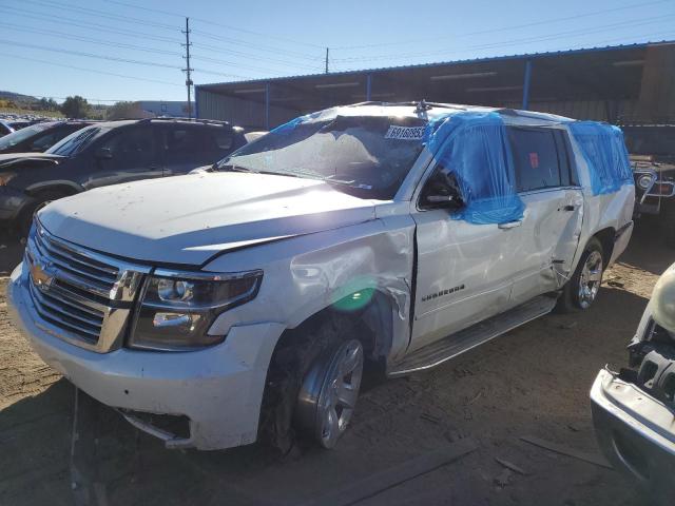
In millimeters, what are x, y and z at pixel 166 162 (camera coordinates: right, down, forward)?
(-2623, -1380, 8086)

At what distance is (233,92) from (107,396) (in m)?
32.3

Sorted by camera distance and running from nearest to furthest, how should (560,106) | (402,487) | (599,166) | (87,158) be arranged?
(402,487), (599,166), (87,158), (560,106)

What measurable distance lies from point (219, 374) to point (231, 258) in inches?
19.3

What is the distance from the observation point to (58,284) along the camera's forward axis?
2586 millimetres

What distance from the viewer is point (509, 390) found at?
3.79m

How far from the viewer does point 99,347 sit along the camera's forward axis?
2328mm

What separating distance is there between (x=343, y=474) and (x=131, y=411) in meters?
1.11

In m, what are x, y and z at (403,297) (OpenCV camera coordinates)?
(0.38, 0.26, 3.04)

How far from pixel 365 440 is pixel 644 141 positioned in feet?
32.6

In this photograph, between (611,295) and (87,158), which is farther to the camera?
(87,158)

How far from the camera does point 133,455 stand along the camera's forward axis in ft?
9.06

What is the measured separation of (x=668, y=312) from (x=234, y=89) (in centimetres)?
3151

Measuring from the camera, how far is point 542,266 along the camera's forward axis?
4.44m

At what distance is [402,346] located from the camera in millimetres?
3152

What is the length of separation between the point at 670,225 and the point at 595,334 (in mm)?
5076

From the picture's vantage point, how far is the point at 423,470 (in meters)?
2.81

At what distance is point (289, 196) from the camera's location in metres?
2.97

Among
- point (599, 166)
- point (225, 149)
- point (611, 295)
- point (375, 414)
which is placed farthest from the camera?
point (225, 149)

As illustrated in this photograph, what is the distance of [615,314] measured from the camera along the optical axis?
18.3 feet

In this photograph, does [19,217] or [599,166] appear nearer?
[599,166]

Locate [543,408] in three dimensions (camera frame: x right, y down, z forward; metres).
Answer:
(1.39, 1.05, 3.57)
